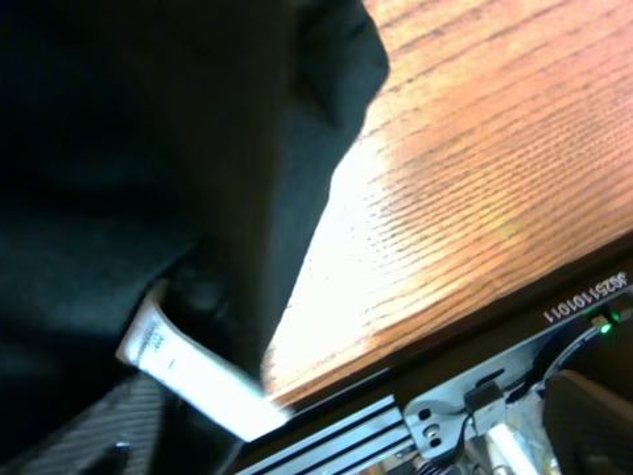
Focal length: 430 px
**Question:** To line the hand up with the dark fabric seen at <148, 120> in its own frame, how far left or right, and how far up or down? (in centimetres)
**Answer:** left 5, then up 5

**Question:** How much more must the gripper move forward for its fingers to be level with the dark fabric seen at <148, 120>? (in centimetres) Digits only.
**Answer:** 4

